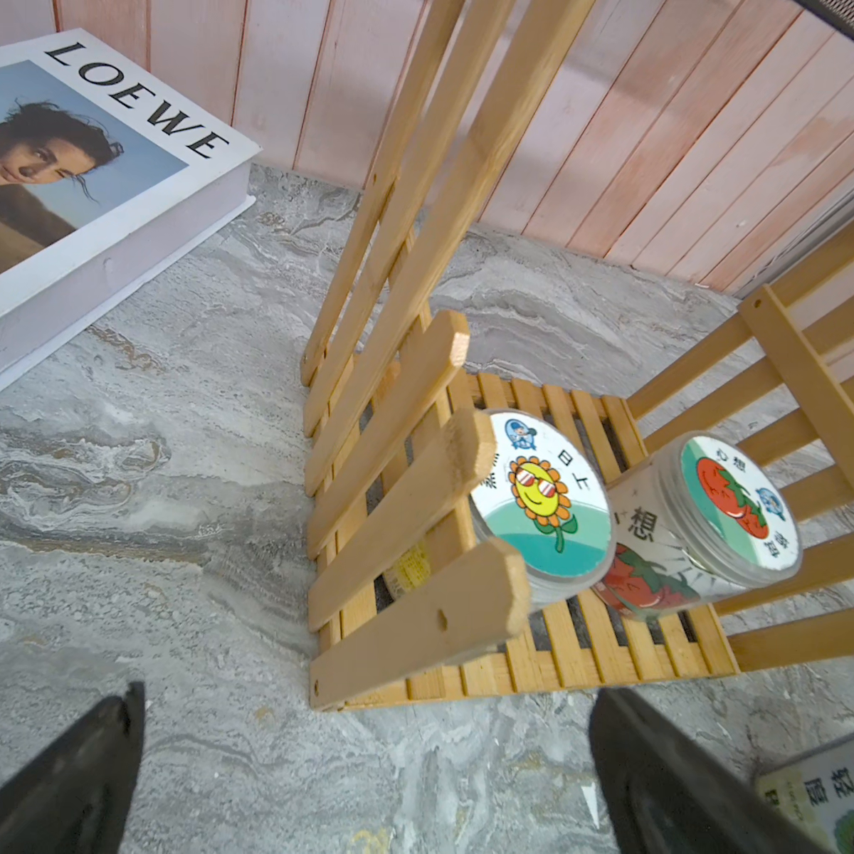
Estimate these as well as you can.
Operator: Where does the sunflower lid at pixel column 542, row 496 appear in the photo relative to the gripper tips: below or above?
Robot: above
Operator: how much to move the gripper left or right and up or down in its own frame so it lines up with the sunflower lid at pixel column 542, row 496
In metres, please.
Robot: right: 0.076 metres and down: 0.027 metres
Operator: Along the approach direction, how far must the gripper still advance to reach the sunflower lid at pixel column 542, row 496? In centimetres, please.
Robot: about 11.1 centimetres
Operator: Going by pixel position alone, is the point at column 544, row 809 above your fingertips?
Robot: no
